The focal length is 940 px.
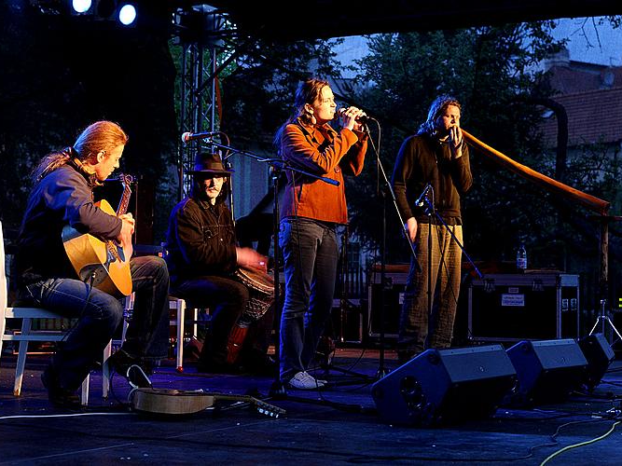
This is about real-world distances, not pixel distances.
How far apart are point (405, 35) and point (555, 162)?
458 centimetres

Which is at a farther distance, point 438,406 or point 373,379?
point 373,379

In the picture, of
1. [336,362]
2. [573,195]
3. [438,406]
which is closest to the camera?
[438,406]

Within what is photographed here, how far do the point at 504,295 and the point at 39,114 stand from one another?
10.6 metres

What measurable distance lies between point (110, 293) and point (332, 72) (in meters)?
16.7

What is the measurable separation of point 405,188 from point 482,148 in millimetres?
506

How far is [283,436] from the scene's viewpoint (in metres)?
3.55

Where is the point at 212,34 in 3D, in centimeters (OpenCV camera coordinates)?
(-101, -203, 962)

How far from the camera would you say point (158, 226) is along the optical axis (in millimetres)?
24869

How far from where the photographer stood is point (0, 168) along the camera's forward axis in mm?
16795

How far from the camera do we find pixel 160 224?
25.3m

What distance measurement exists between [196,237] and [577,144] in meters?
15.3

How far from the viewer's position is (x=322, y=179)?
4863mm

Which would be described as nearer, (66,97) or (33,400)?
(33,400)

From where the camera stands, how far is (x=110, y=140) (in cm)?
443

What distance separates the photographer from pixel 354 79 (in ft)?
71.1

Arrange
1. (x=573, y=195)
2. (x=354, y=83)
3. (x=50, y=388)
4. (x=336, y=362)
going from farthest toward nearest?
(x=354, y=83)
(x=336, y=362)
(x=573, y=195)
(x=50, y=388)

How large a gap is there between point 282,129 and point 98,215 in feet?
4.27

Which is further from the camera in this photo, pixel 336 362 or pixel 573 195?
pixel 336 362

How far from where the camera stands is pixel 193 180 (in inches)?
256

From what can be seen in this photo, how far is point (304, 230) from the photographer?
5040mm

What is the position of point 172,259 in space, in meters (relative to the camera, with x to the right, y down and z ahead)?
(-0.97, 0.18, 6.52)

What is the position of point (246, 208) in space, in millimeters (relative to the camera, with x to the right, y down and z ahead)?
(-2081, -800, 30312)
